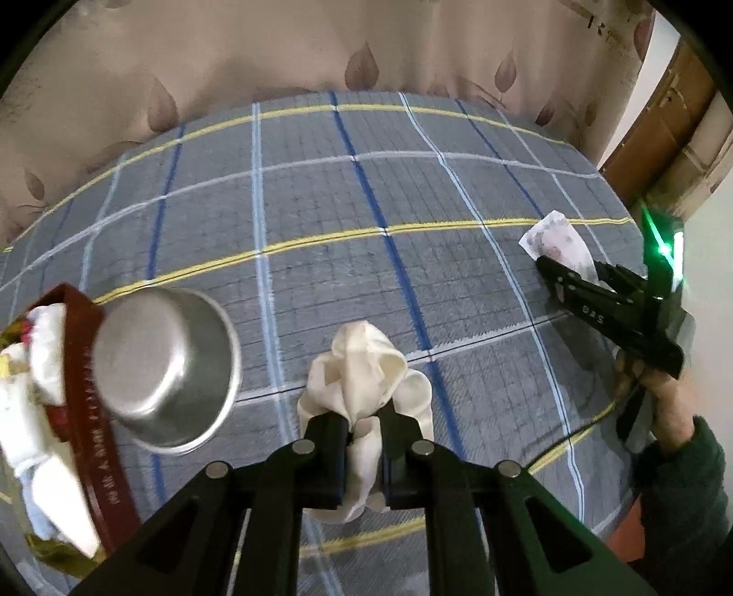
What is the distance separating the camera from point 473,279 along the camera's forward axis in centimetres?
21.9

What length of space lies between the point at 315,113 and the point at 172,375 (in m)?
0.329

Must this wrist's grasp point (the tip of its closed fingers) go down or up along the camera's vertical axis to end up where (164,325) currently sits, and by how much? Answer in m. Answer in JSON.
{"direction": "up", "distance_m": 0.029}

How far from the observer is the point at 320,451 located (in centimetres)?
7.7

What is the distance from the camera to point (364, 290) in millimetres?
203

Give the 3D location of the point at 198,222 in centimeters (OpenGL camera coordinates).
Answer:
(-14.8, 8.5, -21.4)

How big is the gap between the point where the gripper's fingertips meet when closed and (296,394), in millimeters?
58

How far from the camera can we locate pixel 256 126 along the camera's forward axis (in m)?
0.268

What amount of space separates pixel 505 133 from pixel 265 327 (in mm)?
455

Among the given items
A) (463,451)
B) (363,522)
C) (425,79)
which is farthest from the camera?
(425,79)

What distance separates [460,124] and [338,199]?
0.834 feet

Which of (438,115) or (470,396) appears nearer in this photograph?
(470,396)

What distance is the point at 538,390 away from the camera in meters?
0.185

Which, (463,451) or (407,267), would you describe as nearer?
(463,451)

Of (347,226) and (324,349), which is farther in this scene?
(347,226)

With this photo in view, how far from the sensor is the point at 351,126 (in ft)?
0.937

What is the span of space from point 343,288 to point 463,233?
12.6cm

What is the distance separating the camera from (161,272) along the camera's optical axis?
0.630ft

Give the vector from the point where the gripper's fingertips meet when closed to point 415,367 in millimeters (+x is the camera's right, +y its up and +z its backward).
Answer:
(36, 0, -53)

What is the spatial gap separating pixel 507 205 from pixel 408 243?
143 mm

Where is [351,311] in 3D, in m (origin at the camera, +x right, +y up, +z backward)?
(-0.007, 0.003, -0.195)

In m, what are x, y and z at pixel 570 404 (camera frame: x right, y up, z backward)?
(0.177, -0.075, -0.182)

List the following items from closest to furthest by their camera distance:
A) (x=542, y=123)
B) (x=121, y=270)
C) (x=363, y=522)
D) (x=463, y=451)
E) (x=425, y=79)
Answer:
(x=363, y=522)
(x=463, y=451)
(x=121, y=270)
(x=425, y=79)
(x=542, y=123)

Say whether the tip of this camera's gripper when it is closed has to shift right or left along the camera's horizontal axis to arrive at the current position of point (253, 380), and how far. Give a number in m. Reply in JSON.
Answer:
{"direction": "left", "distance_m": 0.070}

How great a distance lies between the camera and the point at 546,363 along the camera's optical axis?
0.196 meters

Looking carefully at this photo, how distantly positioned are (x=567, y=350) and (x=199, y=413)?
29.2 cm

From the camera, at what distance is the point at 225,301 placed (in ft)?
0.624
